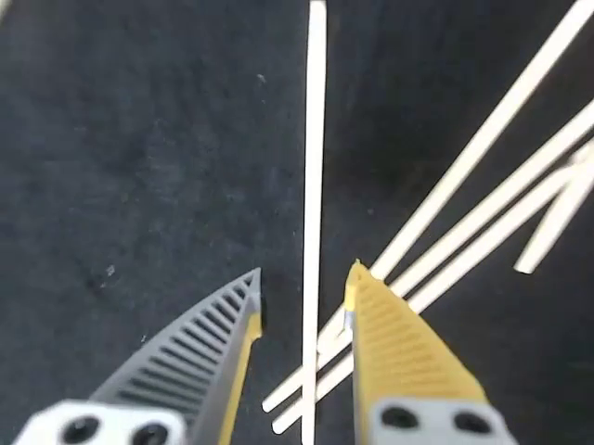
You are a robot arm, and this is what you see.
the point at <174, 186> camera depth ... 15.3 cm
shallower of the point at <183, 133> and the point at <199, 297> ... The point at <183, 133>
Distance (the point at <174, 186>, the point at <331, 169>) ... 5.8 cm
